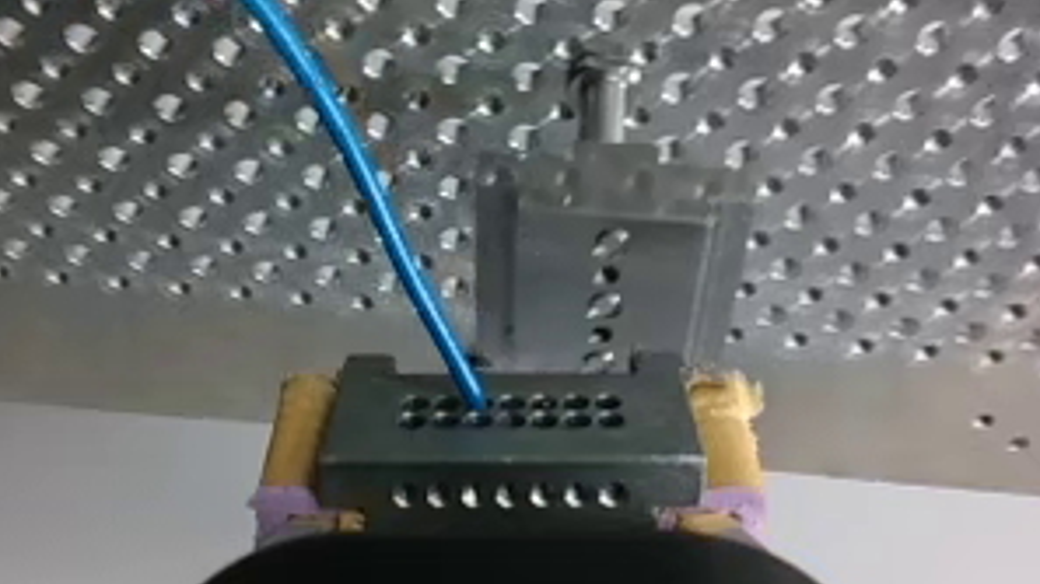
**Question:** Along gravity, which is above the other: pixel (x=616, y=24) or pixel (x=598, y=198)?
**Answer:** pixel (x=598, y=198)

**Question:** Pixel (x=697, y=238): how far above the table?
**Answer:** 112 mm

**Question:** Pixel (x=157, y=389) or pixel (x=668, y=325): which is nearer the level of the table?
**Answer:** pixel (x=157, y=389)

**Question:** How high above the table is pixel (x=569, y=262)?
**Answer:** 111 mm

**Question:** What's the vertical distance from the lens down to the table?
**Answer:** 241 mm

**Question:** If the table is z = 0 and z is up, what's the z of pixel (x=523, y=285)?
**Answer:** 111 mm

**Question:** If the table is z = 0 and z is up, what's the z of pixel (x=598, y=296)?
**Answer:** 111 mm

